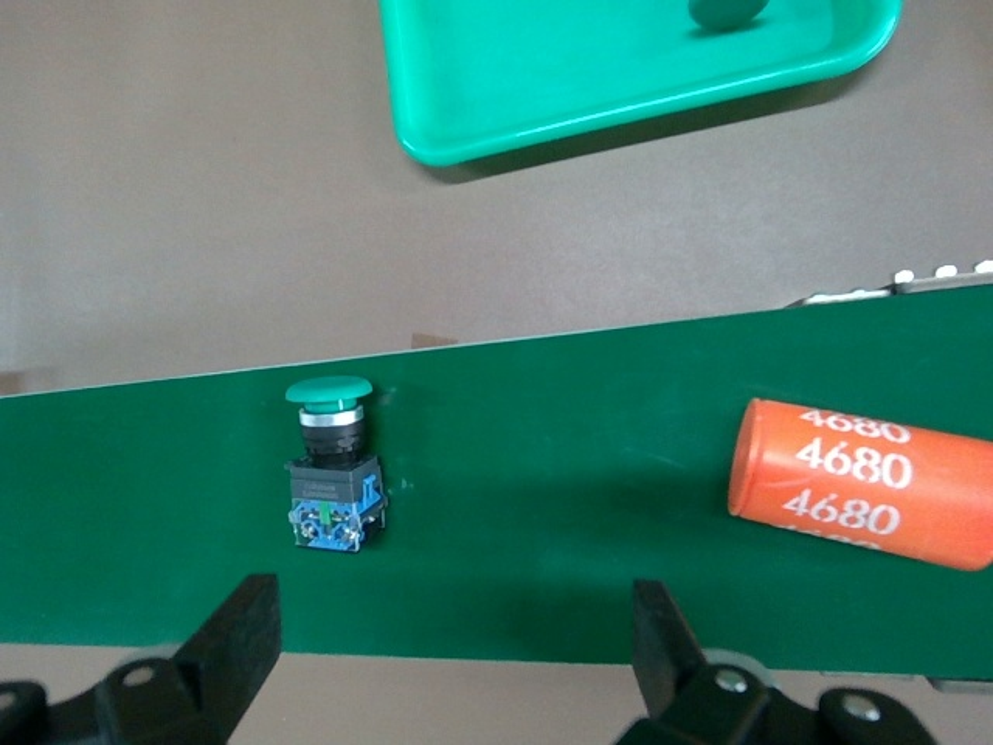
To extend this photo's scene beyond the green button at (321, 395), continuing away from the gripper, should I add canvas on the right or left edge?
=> left
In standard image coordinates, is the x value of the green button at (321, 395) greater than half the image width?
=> no
